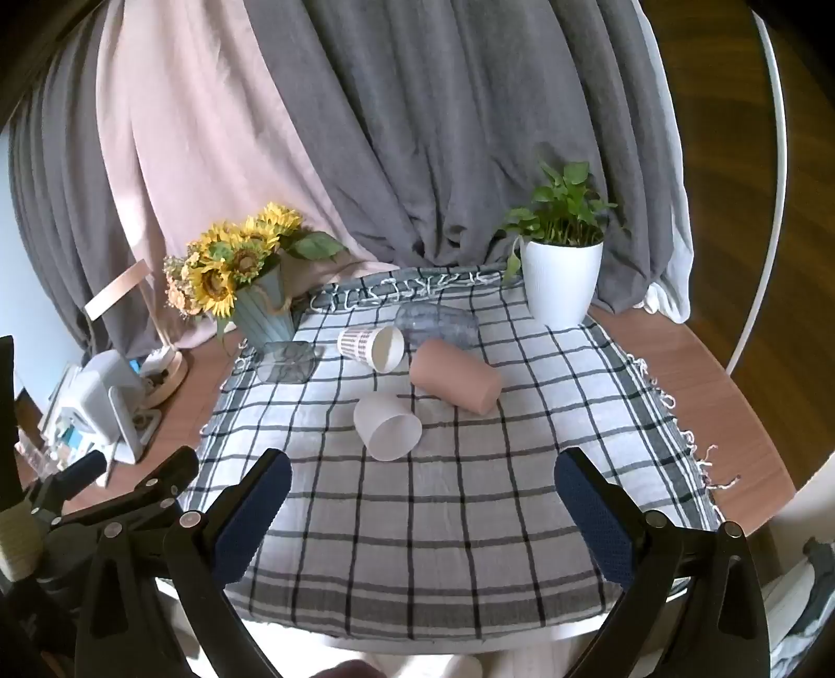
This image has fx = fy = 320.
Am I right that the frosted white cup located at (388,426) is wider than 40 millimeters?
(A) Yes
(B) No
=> A
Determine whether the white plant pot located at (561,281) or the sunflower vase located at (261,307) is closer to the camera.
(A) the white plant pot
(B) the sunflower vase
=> A
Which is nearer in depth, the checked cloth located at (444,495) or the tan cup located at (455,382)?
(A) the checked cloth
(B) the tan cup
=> A
